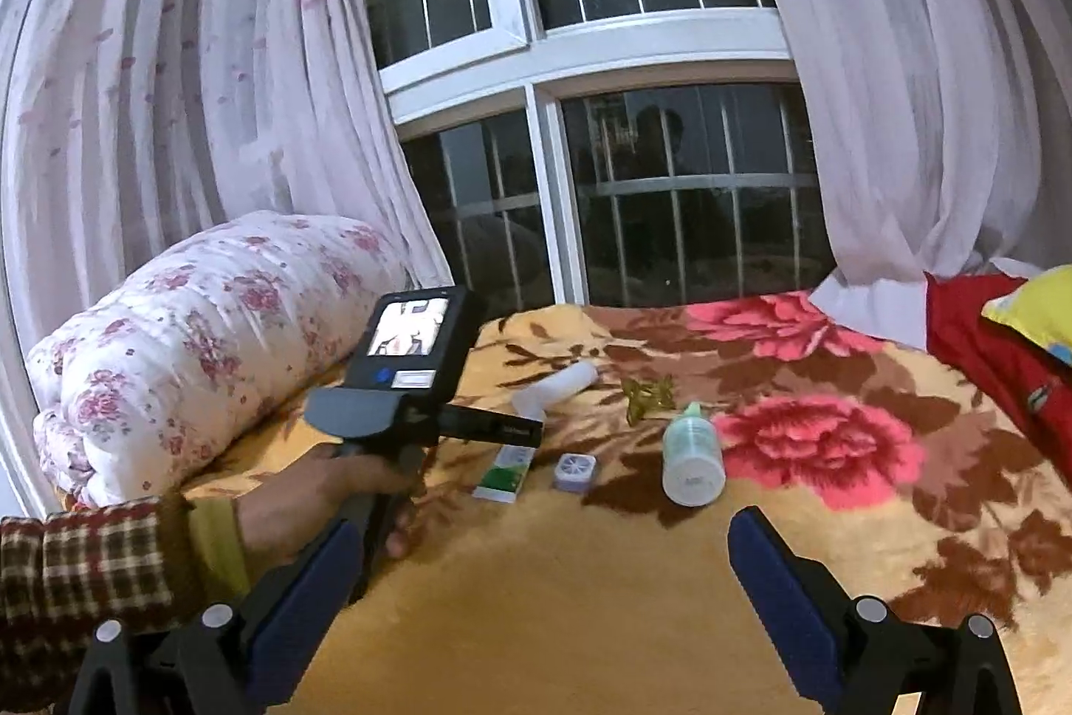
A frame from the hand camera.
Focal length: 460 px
Input: After mirroring the image horizontally, which of the two has the larger x coordinate, the tube or the bottle at (692, 456)?
Output: The tube.
Input: Imagine showing someone this image flipped left-to-right; which object would they see farther left, the bottle at (692, 456) or the tube?
Output: The bottle.
